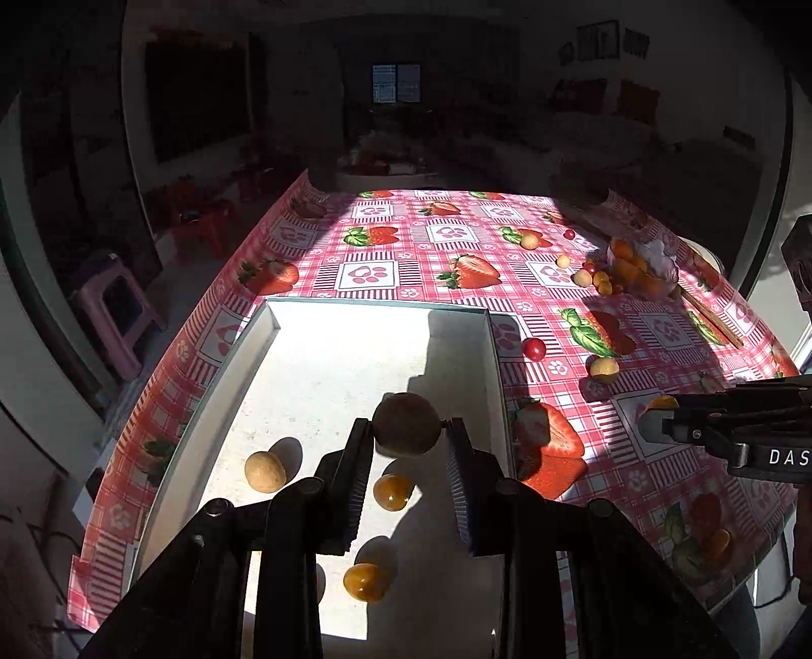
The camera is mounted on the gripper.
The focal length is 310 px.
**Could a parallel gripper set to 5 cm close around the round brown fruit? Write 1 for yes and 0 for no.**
1

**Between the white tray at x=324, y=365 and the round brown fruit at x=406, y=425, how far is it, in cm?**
Somewhere around 16.2 cm.

